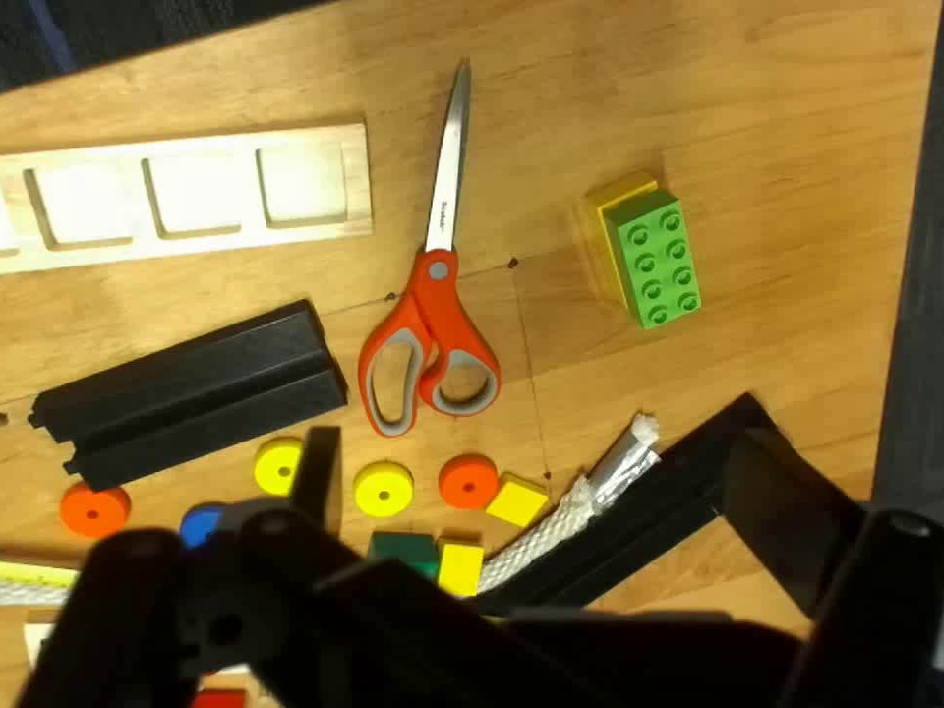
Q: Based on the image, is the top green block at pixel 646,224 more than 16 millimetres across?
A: Yes
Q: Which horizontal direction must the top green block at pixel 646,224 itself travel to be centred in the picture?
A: Left
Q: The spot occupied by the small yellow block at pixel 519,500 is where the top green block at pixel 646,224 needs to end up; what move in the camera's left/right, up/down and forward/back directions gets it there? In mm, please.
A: 41 millimetres left; 154 millimetres down; 117 millimetres forward
